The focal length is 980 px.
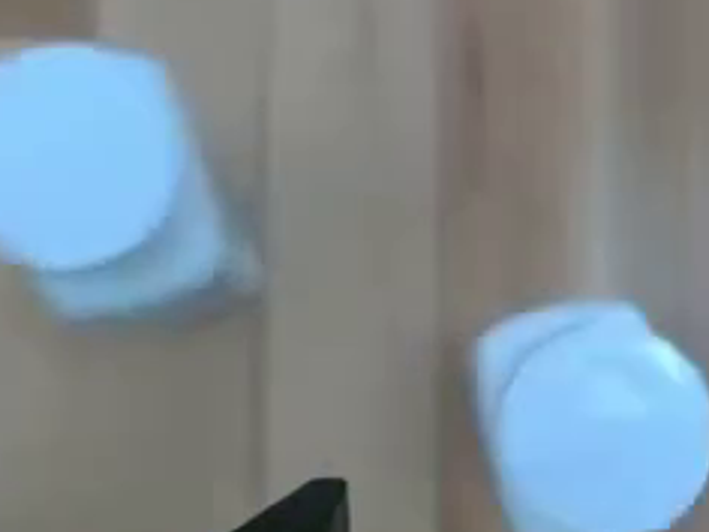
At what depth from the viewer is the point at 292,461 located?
251mm

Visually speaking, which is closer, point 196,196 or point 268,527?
point 268,527

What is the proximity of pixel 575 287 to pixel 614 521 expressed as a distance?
98 mm

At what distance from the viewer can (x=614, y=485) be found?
0.163m

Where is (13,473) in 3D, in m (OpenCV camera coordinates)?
(-0.087, 0.054, 0.255)

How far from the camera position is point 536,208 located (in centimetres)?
25.4

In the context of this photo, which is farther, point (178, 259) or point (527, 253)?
point (527, 253)

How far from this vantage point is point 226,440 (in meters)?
0.252

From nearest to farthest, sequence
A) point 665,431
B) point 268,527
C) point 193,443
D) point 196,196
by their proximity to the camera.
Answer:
point 268,527, point 665,431, point 196,196, point 193,443

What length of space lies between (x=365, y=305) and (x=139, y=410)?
0.064m

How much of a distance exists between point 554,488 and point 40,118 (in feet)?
0.359

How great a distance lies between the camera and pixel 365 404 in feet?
0.824

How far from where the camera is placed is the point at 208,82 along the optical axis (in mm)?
263

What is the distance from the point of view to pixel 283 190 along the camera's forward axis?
10.18 inches

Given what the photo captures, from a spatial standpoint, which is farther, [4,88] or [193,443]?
[193,443]

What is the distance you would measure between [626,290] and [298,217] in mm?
88

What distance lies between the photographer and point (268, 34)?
0.263 metres

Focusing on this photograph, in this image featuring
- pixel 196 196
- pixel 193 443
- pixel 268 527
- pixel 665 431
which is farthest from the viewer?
pixel 193 443

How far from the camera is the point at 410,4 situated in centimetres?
26.2

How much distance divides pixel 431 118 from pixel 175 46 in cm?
6.9

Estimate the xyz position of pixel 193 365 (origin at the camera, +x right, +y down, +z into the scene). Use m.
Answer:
(-0.041, 0.026, 0.255)

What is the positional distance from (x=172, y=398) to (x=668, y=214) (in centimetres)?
13.9

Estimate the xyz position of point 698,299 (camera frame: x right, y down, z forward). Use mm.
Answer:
(92, 9, 249)
